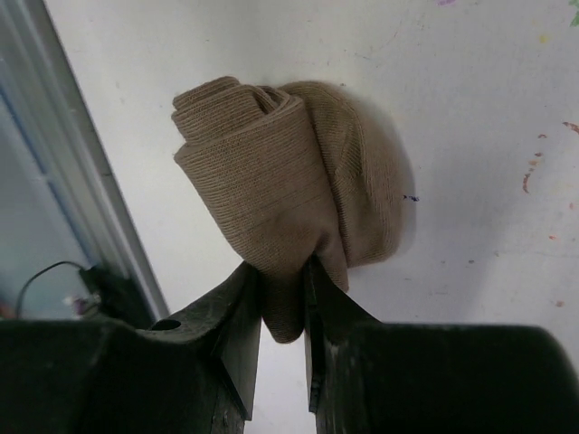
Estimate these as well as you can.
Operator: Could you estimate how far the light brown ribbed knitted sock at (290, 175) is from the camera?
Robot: 115 mm
